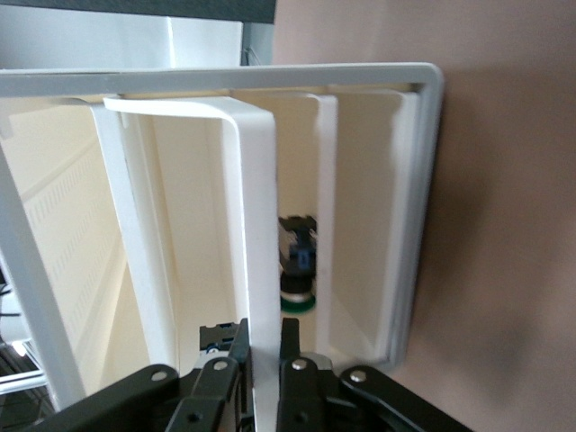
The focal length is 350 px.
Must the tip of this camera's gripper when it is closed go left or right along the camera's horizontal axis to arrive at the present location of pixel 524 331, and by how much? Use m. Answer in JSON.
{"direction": "right", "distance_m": 0.153}

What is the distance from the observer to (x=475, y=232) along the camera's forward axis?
24.1 centimetres

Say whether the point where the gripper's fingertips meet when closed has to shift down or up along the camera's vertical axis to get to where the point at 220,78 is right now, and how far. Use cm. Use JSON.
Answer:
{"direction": "up", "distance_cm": 14.2}

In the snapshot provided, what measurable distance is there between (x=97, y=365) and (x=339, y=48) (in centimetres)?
41.1

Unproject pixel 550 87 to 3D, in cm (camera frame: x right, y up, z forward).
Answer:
(13.8, 7.0, 18.4)

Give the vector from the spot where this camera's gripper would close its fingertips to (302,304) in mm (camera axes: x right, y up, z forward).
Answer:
(20, -9, 129)

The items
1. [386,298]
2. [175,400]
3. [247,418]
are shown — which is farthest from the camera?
[386,298]

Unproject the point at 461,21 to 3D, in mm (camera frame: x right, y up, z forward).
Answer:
(116, 135, 235)

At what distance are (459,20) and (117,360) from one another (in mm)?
415

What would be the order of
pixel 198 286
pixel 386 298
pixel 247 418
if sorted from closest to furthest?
pixel 247 418 → pixel 386 298 → pixel 198 286

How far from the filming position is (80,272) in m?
0.299

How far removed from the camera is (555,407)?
198mm

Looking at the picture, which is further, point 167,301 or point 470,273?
point 167,301

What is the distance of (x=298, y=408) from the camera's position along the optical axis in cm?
9.0

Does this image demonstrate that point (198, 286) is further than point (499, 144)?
Yes

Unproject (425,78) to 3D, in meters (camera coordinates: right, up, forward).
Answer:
(0.093, 0.098, 0.240)

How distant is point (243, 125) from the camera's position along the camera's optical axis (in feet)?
0.362

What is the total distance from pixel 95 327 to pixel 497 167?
35.0cm

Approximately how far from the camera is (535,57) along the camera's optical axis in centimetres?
19.0

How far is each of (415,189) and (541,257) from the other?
3.93 inches

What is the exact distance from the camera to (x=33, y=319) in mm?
219

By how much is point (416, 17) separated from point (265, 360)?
281mm

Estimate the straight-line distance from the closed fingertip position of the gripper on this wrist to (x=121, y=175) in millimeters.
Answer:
134

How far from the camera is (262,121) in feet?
0.366

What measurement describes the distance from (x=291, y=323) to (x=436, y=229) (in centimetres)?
17.4

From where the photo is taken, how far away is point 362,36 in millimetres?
355

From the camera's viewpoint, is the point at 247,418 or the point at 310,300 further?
the point at 310,300
